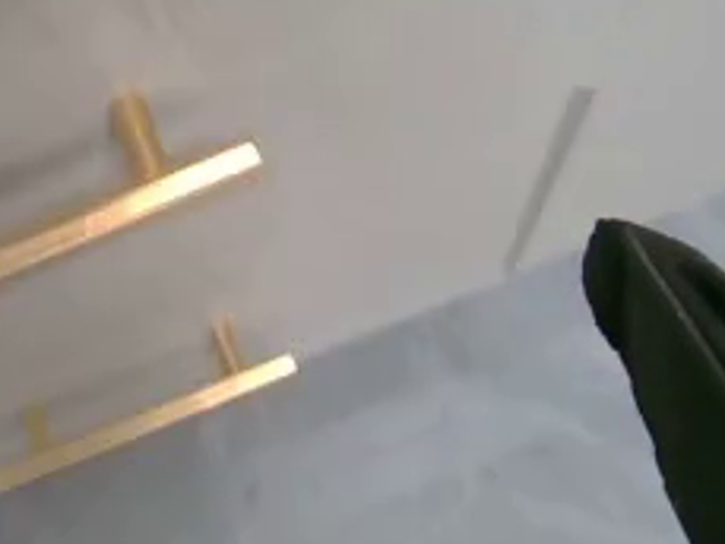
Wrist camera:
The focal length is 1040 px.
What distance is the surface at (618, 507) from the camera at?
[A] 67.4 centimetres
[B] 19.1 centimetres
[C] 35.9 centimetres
A
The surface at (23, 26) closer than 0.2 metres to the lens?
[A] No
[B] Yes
A
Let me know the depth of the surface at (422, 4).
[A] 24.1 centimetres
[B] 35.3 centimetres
B
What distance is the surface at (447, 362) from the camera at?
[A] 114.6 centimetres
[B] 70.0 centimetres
B
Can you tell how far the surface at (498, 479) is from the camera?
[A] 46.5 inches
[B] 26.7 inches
B
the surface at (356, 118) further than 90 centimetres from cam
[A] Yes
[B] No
B
